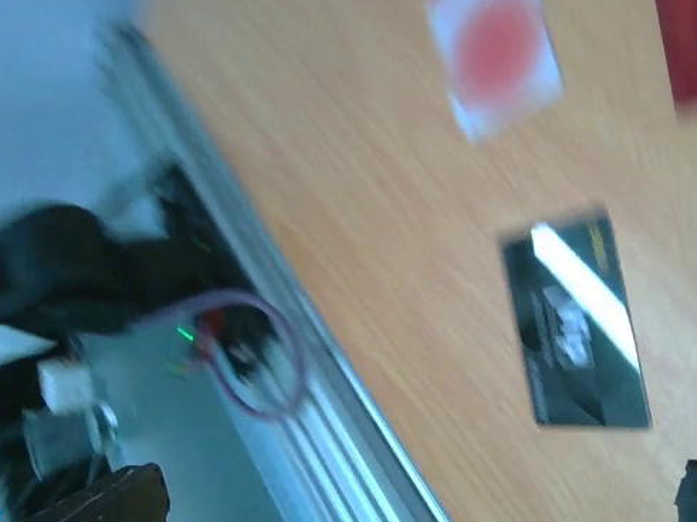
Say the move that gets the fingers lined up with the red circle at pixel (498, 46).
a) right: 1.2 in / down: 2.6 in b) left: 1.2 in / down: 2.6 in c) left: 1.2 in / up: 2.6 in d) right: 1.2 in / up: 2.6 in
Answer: d
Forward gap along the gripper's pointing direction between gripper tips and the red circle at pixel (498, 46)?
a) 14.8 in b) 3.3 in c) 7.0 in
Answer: c
